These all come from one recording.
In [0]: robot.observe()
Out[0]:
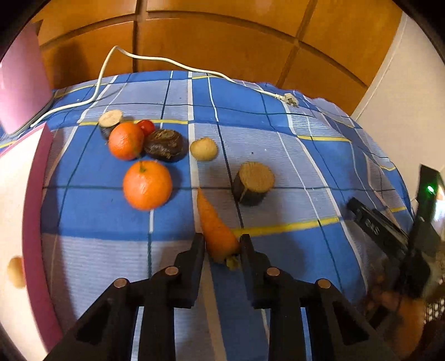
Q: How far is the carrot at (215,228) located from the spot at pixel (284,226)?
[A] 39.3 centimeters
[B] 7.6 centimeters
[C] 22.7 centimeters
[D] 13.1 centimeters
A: [B] 7.6 centimeters
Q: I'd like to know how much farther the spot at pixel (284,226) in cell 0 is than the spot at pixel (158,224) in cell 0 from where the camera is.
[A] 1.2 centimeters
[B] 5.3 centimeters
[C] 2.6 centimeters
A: [C] 2.6 centimeters
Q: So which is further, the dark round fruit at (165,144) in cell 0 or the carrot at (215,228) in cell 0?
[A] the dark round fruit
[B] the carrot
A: [A] the dark round fruit
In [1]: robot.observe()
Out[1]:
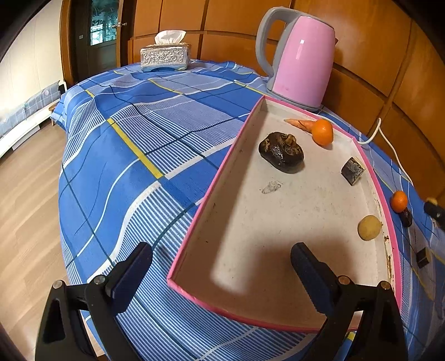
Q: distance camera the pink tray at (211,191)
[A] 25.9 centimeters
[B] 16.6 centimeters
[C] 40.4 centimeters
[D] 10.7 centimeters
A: [D] 10.7 centimeters
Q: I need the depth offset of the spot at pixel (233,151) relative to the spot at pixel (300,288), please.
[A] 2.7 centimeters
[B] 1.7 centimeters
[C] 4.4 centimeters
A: [C] 4.4 centimeters
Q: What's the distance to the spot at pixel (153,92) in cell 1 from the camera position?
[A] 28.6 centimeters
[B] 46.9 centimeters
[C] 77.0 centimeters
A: [A] 28.6 centimeters
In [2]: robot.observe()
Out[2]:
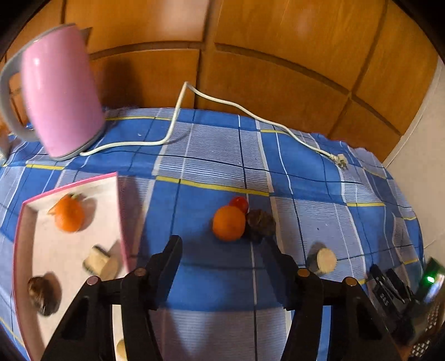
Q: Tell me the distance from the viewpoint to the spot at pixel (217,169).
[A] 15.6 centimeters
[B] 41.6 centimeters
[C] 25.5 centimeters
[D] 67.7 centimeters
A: [C] 25.5 centimeters
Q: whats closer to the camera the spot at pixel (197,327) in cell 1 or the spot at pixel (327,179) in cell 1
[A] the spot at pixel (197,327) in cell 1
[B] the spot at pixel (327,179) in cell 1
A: [A] the spot at pixel (197,327) in cell 1
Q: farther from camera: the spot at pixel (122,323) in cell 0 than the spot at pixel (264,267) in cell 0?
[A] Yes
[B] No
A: [B] No
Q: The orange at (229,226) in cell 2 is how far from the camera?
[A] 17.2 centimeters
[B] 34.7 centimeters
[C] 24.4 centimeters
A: [A] 17.2 centimeters
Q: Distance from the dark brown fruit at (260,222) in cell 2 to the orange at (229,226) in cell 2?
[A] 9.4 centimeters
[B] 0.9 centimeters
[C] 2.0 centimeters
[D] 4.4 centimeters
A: [D] 4.4 centimeters
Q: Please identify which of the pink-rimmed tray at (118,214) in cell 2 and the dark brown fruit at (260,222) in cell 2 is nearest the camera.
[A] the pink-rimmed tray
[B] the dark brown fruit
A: [A] the pink-rimmed tray
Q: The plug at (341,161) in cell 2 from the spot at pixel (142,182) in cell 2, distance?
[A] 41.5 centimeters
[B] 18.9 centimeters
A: [A] 41.5 centimeters
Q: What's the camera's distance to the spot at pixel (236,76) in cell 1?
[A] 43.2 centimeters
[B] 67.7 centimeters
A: [A] 43.2 centimeters
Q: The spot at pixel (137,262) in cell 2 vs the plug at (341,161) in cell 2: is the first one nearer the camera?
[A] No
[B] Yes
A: [B] Yes
